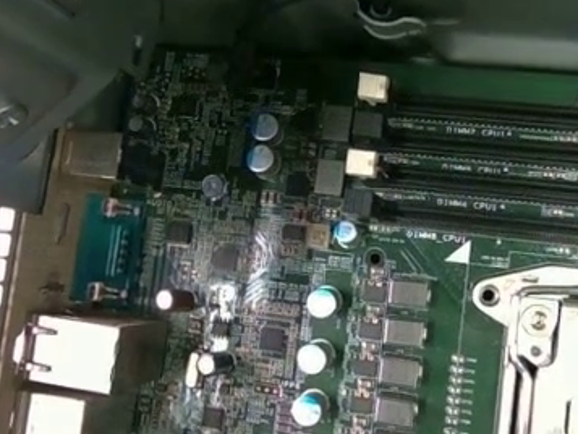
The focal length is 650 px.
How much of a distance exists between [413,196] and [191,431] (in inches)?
3.59

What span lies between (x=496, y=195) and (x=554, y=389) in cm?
5.3

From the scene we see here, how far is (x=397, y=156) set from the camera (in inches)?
6.96

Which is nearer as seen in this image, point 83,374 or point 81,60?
point 81,60

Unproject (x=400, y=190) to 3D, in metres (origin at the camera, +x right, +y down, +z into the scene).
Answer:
(0.031, -0.007, 0.176)

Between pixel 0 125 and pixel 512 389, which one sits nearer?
pixel 0 125

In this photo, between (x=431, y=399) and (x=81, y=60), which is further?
(x=431, y=399)

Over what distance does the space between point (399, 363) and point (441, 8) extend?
0.09 m

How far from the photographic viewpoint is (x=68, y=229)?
0.18 m

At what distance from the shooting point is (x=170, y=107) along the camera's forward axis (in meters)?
0.20

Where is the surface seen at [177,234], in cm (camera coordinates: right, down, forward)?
(-3.2, 0.5, 19.3)

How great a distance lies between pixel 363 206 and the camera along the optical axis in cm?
16.3

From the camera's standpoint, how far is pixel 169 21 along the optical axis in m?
0.18

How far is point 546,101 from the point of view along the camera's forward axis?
17.0 centimetres

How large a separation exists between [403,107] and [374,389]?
3.07 inches

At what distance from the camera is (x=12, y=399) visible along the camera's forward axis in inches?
6.65

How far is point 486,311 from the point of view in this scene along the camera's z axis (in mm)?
168

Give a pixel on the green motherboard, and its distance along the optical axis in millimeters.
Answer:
(444, 319), 171 millimeters

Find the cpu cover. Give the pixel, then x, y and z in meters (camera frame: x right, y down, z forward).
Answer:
(541, 407), at (0.064, 0.048, 0.158)
